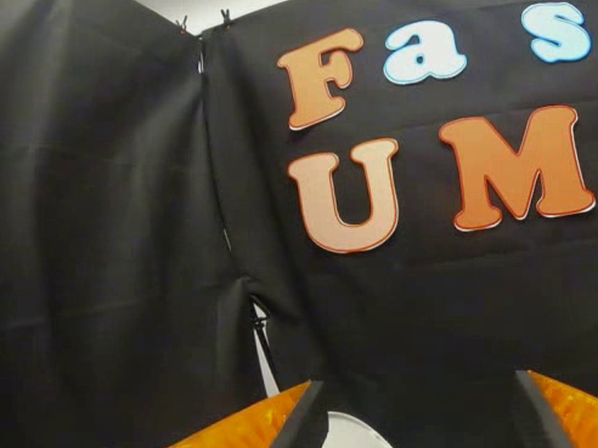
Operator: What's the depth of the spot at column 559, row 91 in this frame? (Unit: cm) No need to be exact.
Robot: 86
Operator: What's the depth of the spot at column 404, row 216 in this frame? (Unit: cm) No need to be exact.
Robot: 105
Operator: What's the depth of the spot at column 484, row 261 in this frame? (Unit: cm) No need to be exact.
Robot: 95
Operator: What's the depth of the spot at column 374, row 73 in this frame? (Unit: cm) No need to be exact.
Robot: 111
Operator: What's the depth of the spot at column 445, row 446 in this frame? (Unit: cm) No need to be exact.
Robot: 105
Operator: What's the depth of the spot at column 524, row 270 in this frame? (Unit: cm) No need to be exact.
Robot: 90
